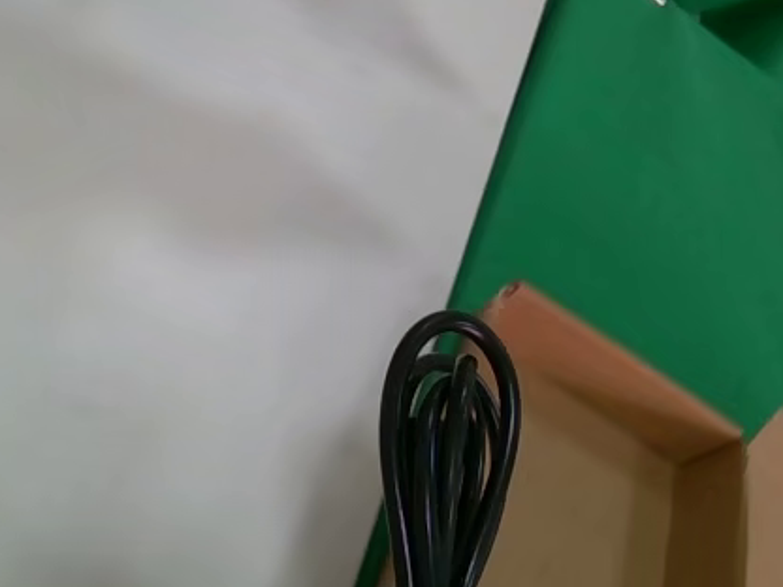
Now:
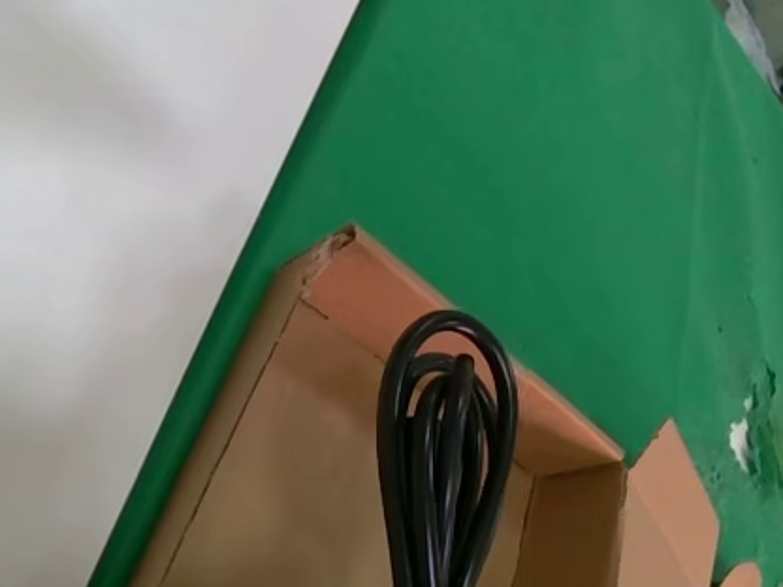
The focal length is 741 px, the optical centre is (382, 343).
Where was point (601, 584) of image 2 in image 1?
[736, 524]
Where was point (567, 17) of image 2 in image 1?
[658, 131]
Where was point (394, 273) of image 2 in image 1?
[548, 308]
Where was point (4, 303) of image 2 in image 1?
[322, 341]
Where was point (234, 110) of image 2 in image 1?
[431, 224]
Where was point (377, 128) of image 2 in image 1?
[523, 226]
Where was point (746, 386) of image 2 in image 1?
out of view
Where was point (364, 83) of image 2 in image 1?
[510, 198]
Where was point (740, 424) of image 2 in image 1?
out of view
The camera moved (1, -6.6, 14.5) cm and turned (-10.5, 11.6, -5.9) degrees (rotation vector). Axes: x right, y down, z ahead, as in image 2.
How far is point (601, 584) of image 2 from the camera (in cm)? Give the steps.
In image 1: (736, 524)
Lens distortion: small
Without the rotation = (736, 524) rotated by (10.5, -11.6, 5.9) degrees = (547, 402)
Disparity in y = 402 - 584 = -182 px
Pixels from centre = 402 - 343 = 59 px
Depth = (focal length * move down - pixels from centre * move ahead) / disparity = (741 * (-6.6) - 59 * 14.5) / (-182) = (-4890.6 - 855.5) / (-182) = -5746.1 / (-182) = 31.6 cm
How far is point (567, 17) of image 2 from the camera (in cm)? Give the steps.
In image 1: (658, 131)
Lens distortion: small
Without the rotation = (658, 131) rotated by (10.5, -11.6, 5.9) degrees = (537, 14)
Disparity in x = 537 - 567 = -30 px
Pixels from centre = 537 - 382 = 155 px
Depth = (focal length * move right - pixels from centre * move ahead) / disparity = (741 * 1 - 155 * 14.5) / (-30) = (741 - 2247.5) / (-30) = -1506.5 / (-30) = 50.2 cm
